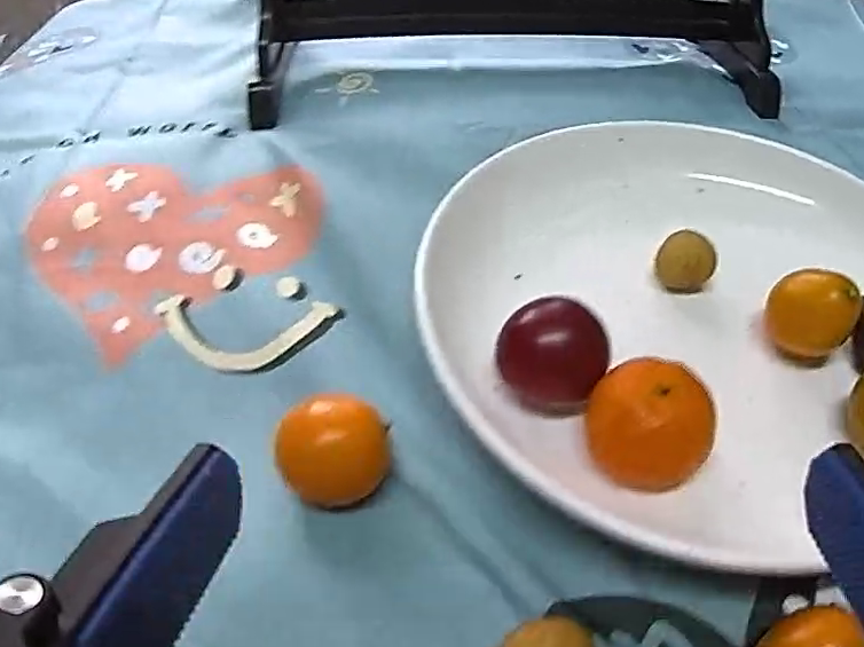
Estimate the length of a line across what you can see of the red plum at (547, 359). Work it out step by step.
Actual size ≈ 4.0 cm
Endpoints: (519, 402), (584, 305)
Apparent size = √((584 - 519)² + (402 - 305)²) = 117 px
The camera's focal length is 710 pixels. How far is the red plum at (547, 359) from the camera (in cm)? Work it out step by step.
Depth = focal length × actual size / apparent size = 710 × 4.0 / 117 = 24.3 cm
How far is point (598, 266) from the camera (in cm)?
32.0
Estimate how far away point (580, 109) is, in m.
0.44
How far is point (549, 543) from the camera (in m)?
0.21
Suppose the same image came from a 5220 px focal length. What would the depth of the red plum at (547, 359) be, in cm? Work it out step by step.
Depth = focal length × actual size / apparent size = 5220 × 4.0 / 117 = 178.5 cm
